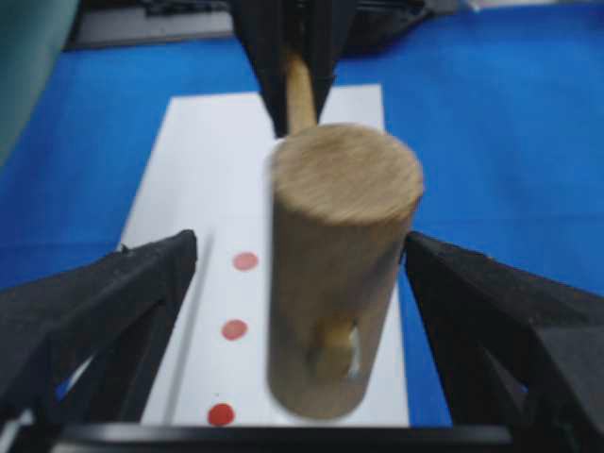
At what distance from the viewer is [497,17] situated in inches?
27.02

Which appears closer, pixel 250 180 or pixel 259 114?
pixel 250 180

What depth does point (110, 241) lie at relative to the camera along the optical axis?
49.8 cm

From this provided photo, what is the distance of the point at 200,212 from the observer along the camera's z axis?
50.7 centimetres

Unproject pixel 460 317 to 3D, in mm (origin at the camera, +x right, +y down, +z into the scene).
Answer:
(34, 19, 121)

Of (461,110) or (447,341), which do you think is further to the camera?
(461,110)

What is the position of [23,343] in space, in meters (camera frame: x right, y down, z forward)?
(-0.041, 0.018, 0.091)

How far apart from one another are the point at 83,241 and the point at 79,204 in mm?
50

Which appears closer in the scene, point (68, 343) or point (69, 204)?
point (68, 343)

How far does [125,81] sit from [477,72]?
1.263 ft

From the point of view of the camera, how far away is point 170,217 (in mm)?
507

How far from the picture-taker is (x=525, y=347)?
9.1 centimetres

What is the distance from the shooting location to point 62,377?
0.312 feet

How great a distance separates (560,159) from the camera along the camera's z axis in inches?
20.00

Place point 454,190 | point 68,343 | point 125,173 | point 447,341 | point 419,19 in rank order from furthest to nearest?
point 419,19
point 125,173
point 454,190
point 447,341
point 68,343

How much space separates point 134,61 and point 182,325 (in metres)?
0.40

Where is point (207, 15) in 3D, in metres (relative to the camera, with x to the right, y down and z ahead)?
(-0.110, -0.270, 0.780)

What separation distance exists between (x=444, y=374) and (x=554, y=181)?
0.41 meters

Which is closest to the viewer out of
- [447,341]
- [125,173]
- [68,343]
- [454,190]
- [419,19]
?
[68,343]

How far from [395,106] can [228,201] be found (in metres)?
0.20

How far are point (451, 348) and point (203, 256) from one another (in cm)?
35.2

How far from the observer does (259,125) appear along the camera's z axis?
587 mm

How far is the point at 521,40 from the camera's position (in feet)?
2.12
